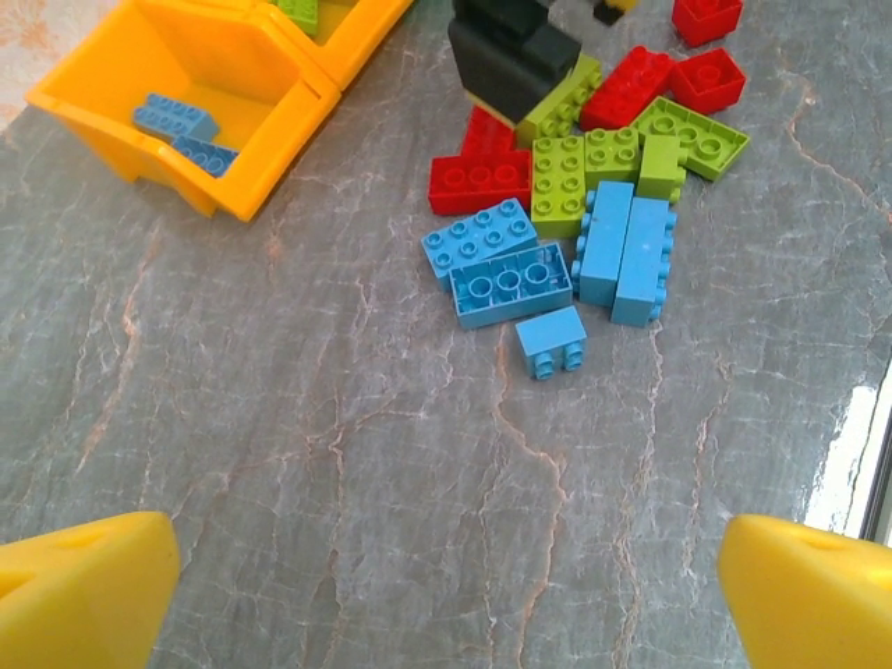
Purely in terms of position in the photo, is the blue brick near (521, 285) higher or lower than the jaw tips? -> higher
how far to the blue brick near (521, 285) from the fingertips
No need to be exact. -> 24 centimeters
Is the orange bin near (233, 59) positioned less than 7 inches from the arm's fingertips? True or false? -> false
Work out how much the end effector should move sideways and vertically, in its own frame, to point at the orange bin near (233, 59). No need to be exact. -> left by 16 centimeters; up by 8 centimeters
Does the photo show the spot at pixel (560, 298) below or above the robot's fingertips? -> above
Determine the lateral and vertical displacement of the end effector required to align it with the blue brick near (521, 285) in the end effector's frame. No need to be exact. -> right by 4 centimeters; down by 4 centimeters
